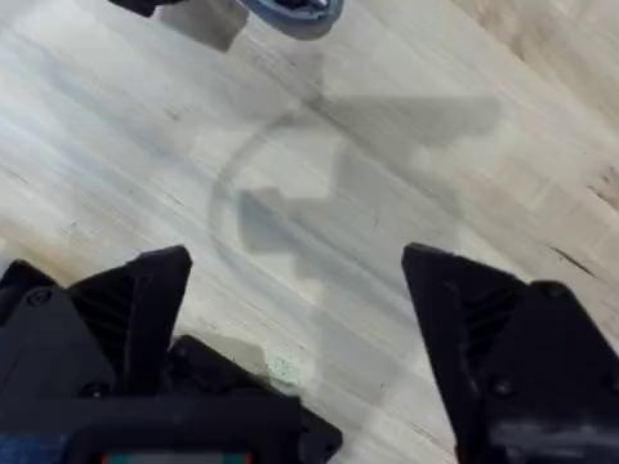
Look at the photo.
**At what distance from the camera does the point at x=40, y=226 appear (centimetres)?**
42.8

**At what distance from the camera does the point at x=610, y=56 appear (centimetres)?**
39.9

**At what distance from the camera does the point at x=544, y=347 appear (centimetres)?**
11.8

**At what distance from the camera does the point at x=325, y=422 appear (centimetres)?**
48.8

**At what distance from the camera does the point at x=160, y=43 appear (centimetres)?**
38.9

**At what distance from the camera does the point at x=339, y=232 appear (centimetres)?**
43.6

